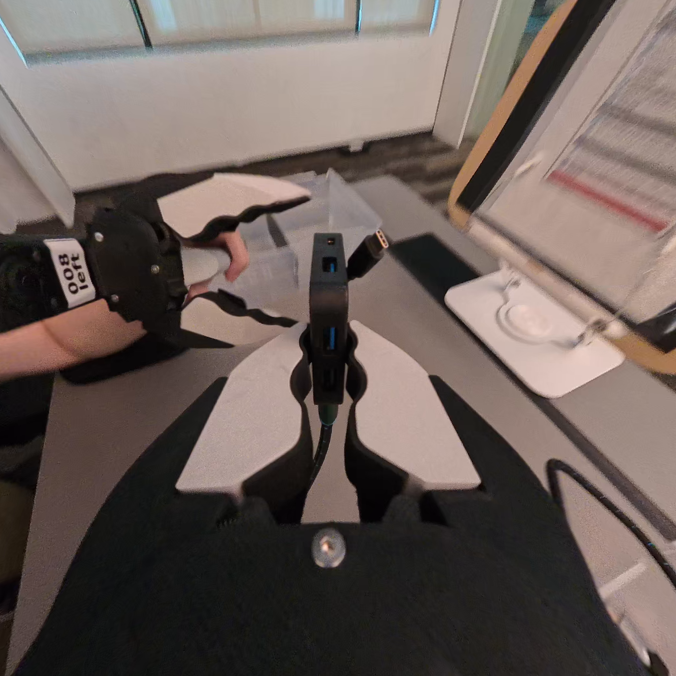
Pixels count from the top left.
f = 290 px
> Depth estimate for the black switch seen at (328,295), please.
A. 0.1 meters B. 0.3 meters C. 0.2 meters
A.
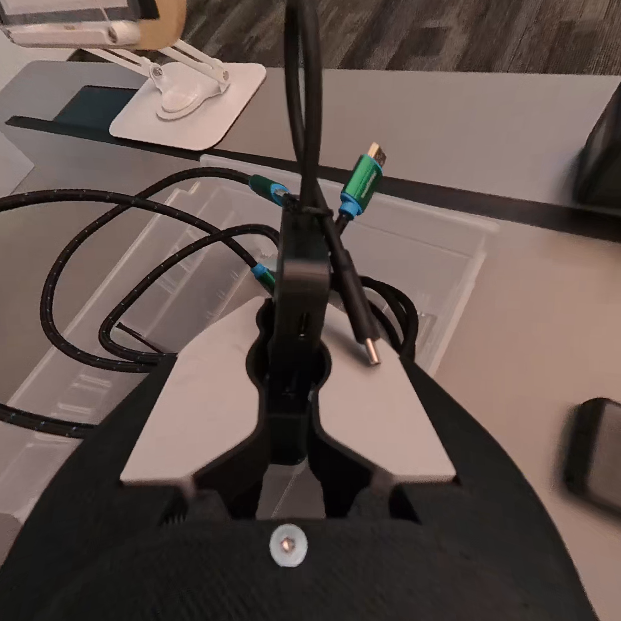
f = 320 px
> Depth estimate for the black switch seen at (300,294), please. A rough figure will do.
0.1 meters
